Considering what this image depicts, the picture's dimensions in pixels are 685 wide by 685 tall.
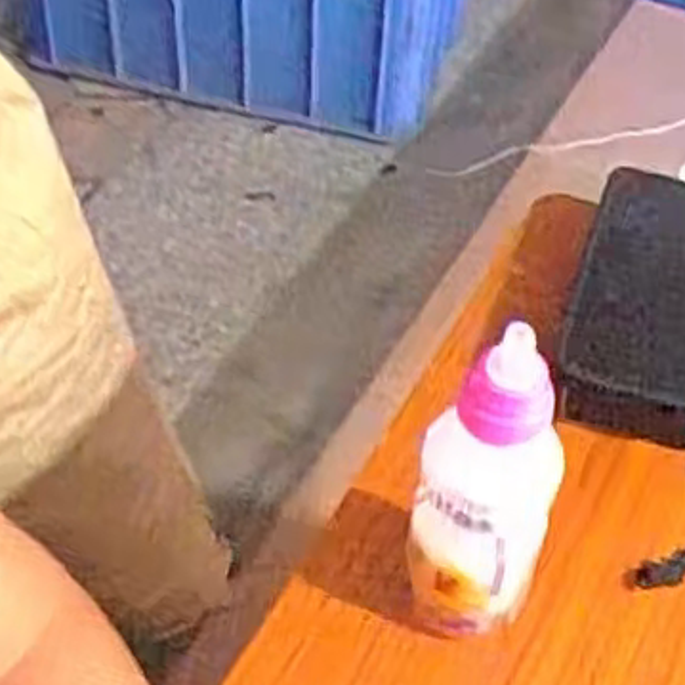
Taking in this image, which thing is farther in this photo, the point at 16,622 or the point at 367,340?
the point at 367,340

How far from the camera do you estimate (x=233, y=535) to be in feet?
4.36

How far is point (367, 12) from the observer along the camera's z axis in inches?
66.52

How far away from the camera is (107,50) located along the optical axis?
1878 mm

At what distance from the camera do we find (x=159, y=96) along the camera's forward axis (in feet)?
6.12

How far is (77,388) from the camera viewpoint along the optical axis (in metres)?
0.93

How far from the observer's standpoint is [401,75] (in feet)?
5.75

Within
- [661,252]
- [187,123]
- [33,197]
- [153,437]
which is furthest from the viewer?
[187,123]

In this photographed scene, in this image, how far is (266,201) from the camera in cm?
172.3

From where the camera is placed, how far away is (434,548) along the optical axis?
466 millimetres

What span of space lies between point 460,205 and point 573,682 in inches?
51.81

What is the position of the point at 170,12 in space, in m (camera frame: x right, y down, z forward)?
(-0.248, -0.480, 1.823)

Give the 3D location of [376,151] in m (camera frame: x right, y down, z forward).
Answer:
(0.051, -0.281, 1.820)

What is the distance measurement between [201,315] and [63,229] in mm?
698

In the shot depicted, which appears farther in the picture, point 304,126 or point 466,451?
point 304,126

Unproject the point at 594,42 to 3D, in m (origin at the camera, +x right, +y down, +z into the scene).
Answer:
(0.516, -0.614, 2.497)

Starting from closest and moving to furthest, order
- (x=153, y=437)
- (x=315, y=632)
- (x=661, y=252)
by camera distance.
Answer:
(x=315, y=632)
(x=661, y=252)
(x=153, y=437)

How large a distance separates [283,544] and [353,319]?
343 mm

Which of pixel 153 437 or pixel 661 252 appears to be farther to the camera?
pixel 153 437

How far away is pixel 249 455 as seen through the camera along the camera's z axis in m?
1.40

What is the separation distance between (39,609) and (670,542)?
27.1cm

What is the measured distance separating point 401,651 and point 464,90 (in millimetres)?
1499

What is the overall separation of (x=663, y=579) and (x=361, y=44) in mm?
1317
